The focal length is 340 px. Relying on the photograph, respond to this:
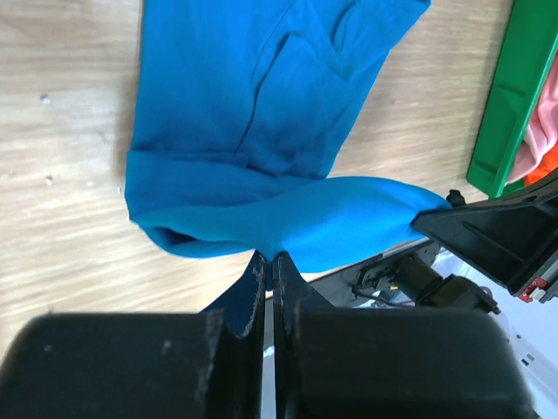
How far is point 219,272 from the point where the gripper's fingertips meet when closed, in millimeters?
233

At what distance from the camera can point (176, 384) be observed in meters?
0.029

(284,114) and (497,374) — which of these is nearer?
(497,374)

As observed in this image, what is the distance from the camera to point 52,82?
0.657 feet

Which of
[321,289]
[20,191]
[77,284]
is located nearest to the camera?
[20,191]

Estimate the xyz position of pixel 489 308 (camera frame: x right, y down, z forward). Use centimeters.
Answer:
(29.7, 13.7, 48.0)

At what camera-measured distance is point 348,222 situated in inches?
8.07

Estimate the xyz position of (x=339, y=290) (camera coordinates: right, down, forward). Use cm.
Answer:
(9.2, 12.1, 52.8)

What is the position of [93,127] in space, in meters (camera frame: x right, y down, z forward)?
(-0.123, -0.056, 0.225)

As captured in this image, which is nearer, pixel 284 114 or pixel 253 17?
pixel 253 17

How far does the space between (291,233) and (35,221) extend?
0.632ft

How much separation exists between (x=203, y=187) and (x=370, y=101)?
0.640ft

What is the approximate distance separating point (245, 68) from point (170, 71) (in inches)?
2.17

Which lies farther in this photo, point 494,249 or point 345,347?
point 494,249

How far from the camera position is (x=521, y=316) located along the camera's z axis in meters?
0.715

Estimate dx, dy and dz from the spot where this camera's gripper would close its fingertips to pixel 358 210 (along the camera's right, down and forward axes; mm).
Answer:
(53, -19, 65)

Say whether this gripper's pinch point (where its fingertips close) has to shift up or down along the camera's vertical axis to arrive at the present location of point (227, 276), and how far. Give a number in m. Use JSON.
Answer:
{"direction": "down", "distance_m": 0.053}

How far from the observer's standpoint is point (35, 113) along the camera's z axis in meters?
0.204

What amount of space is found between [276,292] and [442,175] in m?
0.483

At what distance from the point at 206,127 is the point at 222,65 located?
46 mm

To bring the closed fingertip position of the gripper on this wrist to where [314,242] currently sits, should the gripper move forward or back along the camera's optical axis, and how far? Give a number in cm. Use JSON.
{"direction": "forward", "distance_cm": 3.3}

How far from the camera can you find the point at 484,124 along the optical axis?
0.475 m

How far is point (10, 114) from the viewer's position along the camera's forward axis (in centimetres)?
19.8

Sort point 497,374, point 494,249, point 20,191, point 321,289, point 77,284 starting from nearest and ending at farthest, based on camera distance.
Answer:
point 497,374 → point 20,191 → point 494,249 → point 77,284 → point 321,289

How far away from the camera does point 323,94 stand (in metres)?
0.297

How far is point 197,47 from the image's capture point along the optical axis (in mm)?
225

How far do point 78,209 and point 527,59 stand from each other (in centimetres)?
48.3
